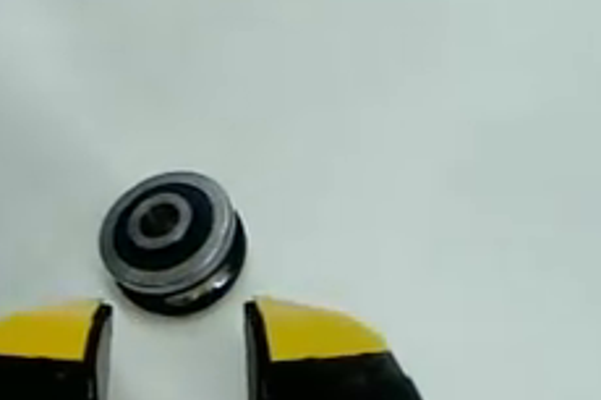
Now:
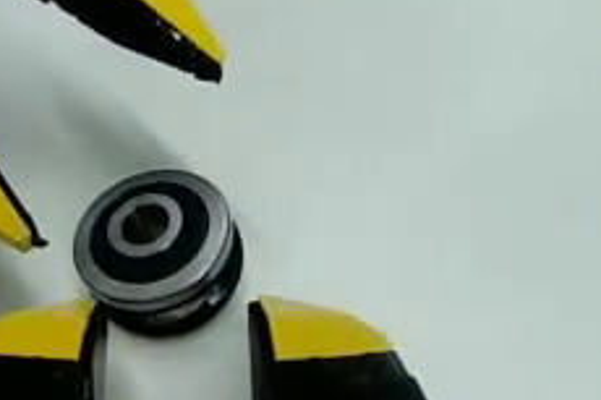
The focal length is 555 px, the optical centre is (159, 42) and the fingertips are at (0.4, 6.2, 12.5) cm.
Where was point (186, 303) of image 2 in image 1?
[198, 285]
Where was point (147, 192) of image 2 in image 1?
[161, 192]
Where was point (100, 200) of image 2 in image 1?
[121, 201]
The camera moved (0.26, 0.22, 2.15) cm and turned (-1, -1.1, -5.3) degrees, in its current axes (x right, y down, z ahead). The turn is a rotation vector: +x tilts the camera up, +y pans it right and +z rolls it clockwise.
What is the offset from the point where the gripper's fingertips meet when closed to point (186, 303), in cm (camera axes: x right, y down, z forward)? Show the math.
In image 1: (198, 285)
Lens distortion: too large to triangulate
Depth by eye ≈ 11.8 cm
Right of the camera ≈ 0.6 cm
Down from the camera ≈ 6.0 cm
Offset = (right, down, depth) - fingertips = (0.6, 6.0, 11.8) - (0.4, 6.2, 12.5) = (0.2, -0.2, -0.7) cm
Between the fingers? yes
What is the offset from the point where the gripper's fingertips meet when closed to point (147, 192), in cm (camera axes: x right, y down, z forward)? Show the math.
In image 1: (161, 192)
Lens distortion: small
Corrected for the turn = (161, 192) rotated by (1, 1.1, 5.3) degrees = (158, 182)
Disparity in x = 158 - 147 = 11 px
Pixels from centre = 158 - 159 = -1 px
Depth = (focal length * move right - pixels from centre * move ahead) / disparity = (555 * 0.26 - (-1) * 2.15) / 11 = (144.3 - (-2.15)) / 11 = 146.45 / 11 = 13.3 cm
Right of the camera = (x - centre x) * depth / focal length = (147 - 159) * 13.3 / 555 = -0.3 cm
Down from the camera = (y - centre y) * depth / focal length = (192 - 42) * 13.3 / 555 = 3.6 cm
Offset = (right, down, depth) - fingertips = (-0.3, 3.6, 13.3) - (0.4, 6.2, 12.5) = (-0.7, -2.6, 0.8) cm
Between the fingers? no
